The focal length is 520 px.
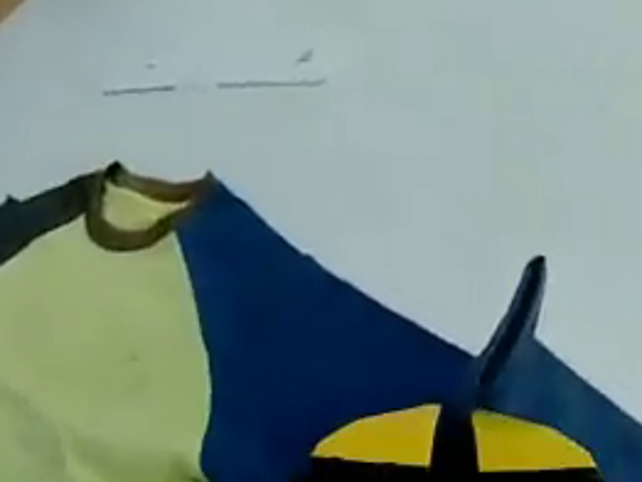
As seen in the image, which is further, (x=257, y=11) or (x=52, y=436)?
(x=257, y=11)

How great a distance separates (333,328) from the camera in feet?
0.871

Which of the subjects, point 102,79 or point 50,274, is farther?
point 102,79

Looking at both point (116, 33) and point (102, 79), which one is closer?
point (102, 79)

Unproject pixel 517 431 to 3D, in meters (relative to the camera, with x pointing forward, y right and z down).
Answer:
(0.095, 0.037, 0.040)

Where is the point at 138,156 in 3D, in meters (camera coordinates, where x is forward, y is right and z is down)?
(0.432, -0.161, -0.068)

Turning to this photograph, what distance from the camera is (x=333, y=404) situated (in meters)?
0.238

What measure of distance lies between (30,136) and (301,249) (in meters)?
0.431

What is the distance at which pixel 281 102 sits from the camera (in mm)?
412

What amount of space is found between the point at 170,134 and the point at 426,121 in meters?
0.226

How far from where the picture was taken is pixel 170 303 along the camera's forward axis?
1.012 ft

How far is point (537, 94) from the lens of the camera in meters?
0.324

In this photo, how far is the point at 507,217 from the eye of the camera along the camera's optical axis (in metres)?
0.273

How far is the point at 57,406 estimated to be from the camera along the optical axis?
0.935ft

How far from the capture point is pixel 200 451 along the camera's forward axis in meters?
0.242

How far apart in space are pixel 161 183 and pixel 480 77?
25.3 cm

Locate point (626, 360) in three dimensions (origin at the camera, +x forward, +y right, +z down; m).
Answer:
(0.202, 0.133, 0.059)

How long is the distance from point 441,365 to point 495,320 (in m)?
0.034

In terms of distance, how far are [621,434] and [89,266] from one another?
341 mm

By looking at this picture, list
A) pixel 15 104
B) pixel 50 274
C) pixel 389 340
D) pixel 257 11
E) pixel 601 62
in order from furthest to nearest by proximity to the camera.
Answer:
pixel 15 104
pixel 257 11
pixel 50 274
pixel 601 62
pixel 389 340

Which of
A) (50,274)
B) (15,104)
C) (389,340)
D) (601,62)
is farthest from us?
(15,104)

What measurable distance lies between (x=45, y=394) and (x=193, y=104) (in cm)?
28.2

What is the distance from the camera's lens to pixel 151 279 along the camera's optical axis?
1.072 feet
